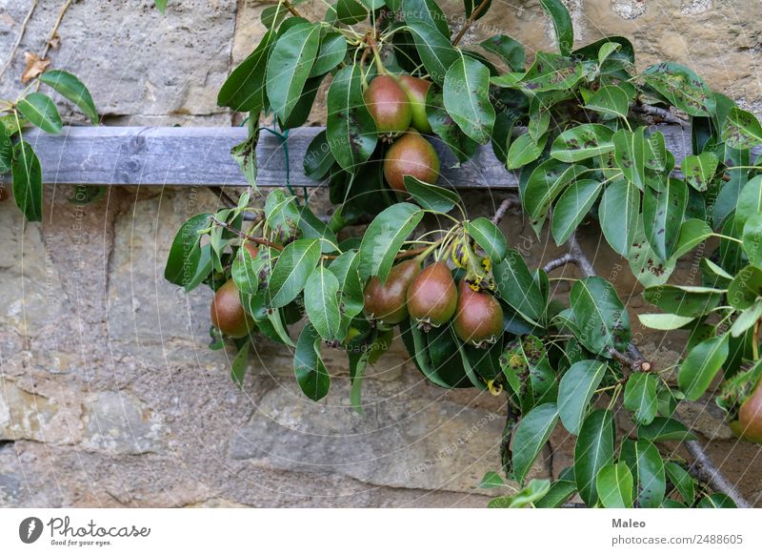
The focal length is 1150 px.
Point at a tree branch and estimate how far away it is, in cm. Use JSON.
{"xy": [693, 446], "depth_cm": 94.2}
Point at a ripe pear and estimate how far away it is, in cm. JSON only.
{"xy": [432, 296], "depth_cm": 87.7}
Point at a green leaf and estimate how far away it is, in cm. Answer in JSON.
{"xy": [349, 120], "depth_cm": 92.0}
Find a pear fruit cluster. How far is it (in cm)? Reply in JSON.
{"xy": [434, 302], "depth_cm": 87.9}
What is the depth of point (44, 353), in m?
1.09
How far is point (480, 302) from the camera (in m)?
0.89
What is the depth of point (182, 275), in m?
0.98
